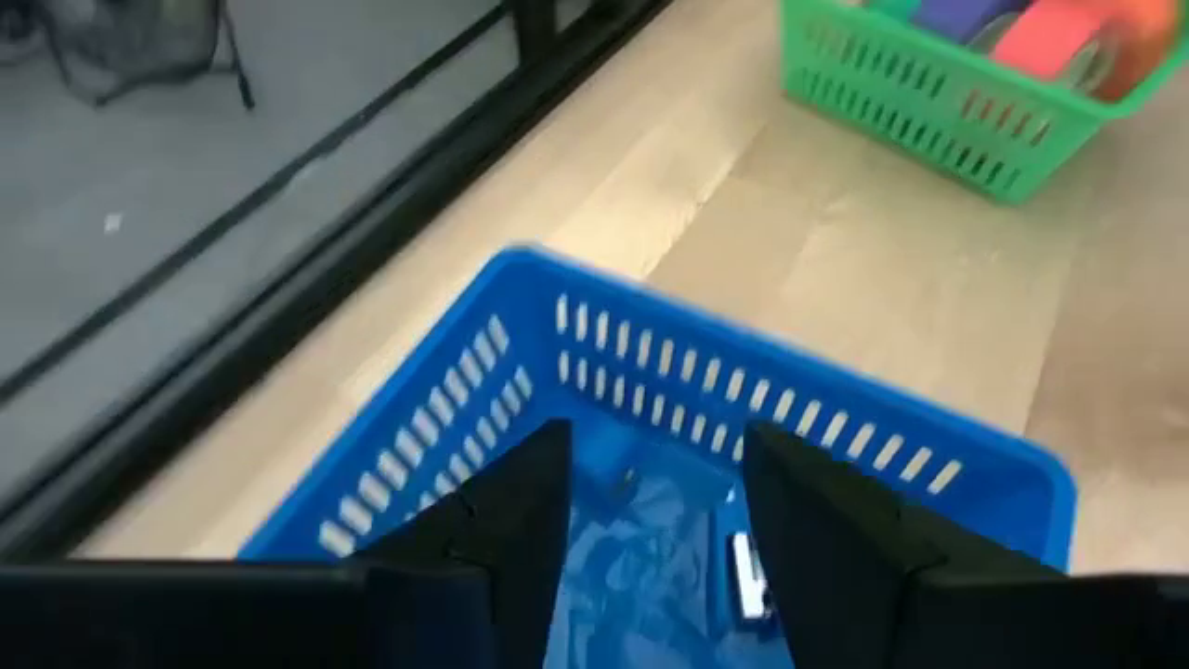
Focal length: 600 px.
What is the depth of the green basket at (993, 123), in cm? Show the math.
Physical size: about 13.8 cm
Opposite edges: (787, 90), (1124, 116)
Apparent size = sqrt((1124 - 787)^2 + (116 - 90)^2) = 338 px
Distance from the camera = focal length * physical size / apparent size = 600 * 13.8 / 338 = 24.5 cm
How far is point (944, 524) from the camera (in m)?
0.067
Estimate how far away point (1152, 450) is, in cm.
18.9
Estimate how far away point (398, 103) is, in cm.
175.7
